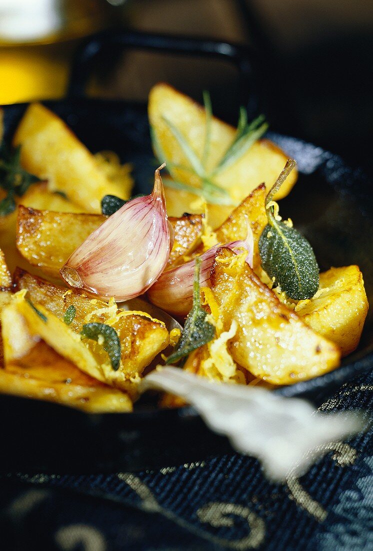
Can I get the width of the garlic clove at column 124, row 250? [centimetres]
about 2.1 cm
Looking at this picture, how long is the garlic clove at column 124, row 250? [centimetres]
about 4.1 cm
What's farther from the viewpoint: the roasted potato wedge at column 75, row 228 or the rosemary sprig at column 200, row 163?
the rosemary sprig
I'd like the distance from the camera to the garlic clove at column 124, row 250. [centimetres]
about 23.1 cm
